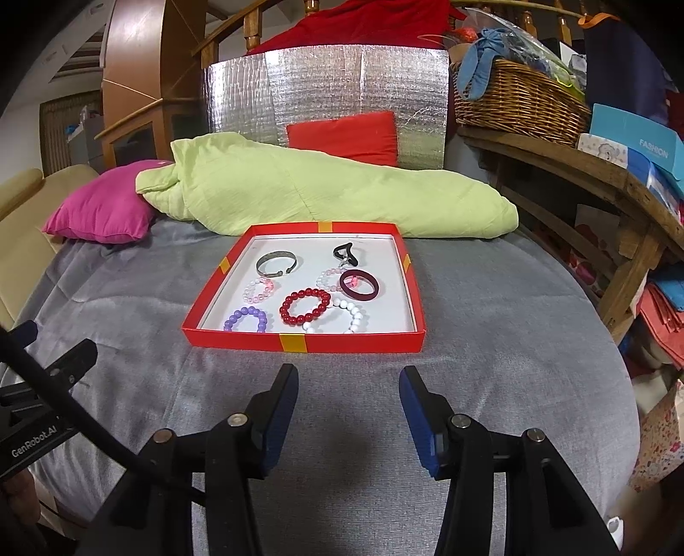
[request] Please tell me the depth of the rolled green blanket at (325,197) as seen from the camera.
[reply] 459mm
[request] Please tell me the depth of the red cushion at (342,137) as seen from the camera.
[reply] 825mm
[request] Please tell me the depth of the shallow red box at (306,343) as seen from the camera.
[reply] 253mm
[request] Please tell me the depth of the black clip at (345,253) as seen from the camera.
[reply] 410mm
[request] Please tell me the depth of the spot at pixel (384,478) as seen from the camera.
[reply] 167mm
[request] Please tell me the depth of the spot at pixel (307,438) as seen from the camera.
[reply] 193mm
